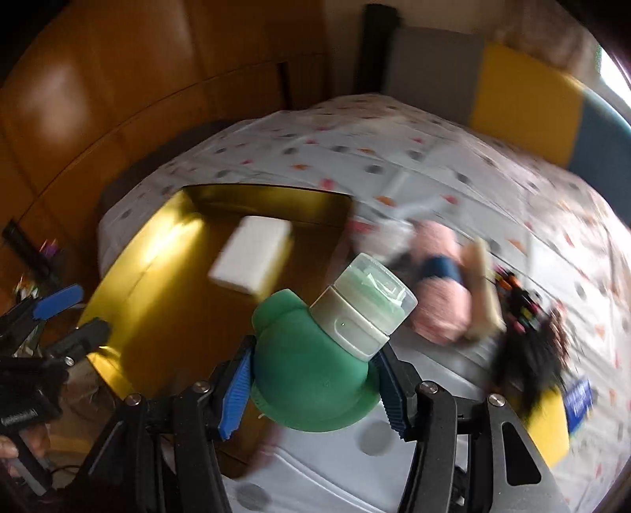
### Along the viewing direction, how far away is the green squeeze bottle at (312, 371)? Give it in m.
About 0.086 m.

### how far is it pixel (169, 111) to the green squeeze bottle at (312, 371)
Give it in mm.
About 1002 mm.

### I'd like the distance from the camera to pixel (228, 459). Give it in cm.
About 15.1 cm.

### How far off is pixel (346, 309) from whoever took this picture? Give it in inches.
About 3.4 in.

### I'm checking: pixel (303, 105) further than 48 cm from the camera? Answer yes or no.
Yes.

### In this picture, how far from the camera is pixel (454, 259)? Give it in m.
About 0.210 m.

